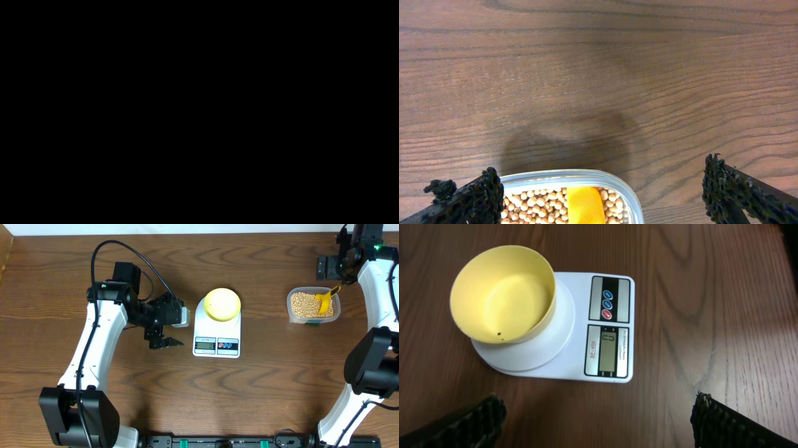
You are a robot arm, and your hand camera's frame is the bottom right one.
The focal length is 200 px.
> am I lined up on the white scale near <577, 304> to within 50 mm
yep
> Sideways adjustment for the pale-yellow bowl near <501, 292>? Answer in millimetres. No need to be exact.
left 129 mm
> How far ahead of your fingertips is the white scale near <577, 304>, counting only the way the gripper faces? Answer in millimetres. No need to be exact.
199 mm
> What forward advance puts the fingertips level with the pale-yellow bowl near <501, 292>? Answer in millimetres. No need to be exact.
193 mm
